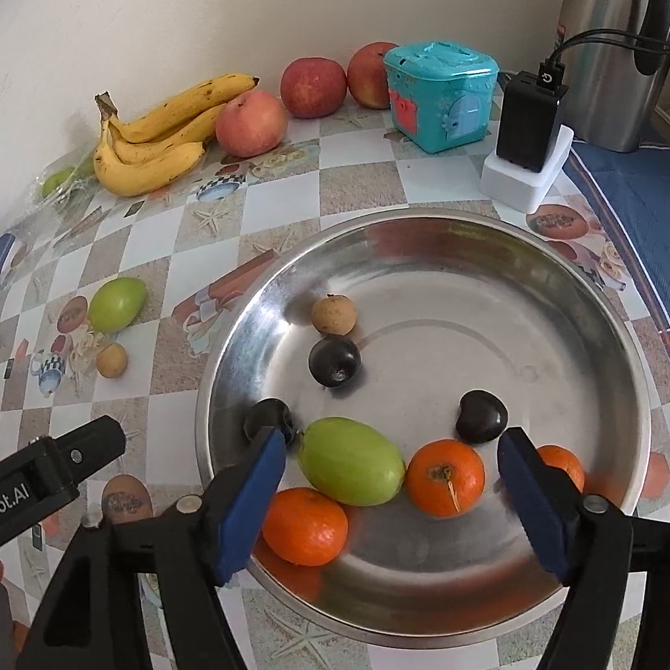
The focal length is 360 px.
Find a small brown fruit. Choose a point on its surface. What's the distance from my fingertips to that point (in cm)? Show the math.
Where the fingertips would meet: pixel (391, 438), depth ≈ 12.9 cm
Small brown fruit: pixel (333, 313), depth ≈ 19.6 cm
Ahead = object depth − fingertip depth = 19.6 − 12.9 = 6.7 cm
Right of the fingertips ≈ -3.1 cm
Down from the fingertips ≈ -5.1 cm
Total distance = √(ahead² + right² + down²) = √(6.7² + (-3.1)² + (-5.1)²) = 9.0 cm
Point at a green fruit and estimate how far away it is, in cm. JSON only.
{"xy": [346, 458], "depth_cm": 14.8}
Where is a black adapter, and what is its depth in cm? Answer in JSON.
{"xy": [531, 108], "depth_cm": 18.4}
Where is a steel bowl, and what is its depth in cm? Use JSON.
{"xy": [466, 303], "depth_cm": 21.6}
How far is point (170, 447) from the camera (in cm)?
19.0
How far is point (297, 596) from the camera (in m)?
0.124
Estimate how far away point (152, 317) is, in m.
0.233
